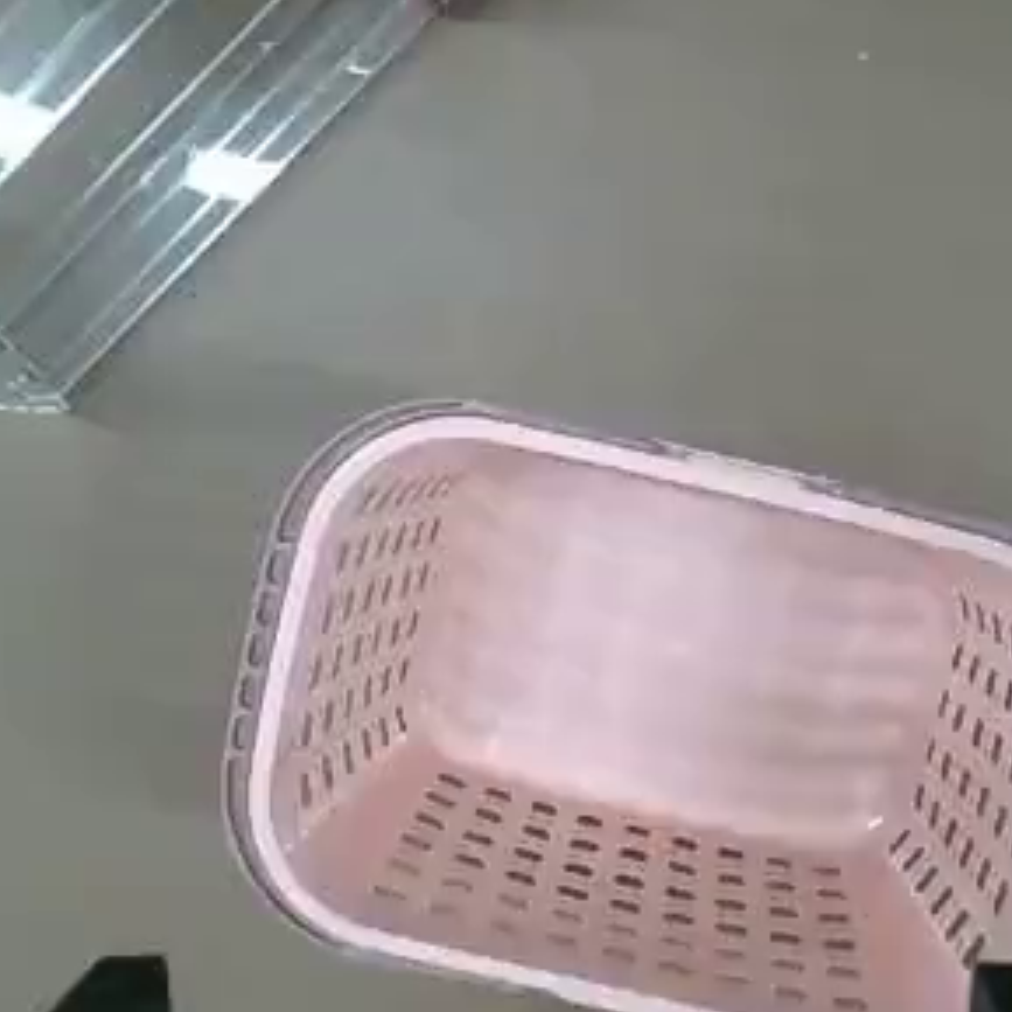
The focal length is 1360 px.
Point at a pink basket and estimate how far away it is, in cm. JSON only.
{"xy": [670, 733], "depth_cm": 63.7}
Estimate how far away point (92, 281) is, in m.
0.623
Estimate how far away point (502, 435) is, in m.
0.456
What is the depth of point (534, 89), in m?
0.611
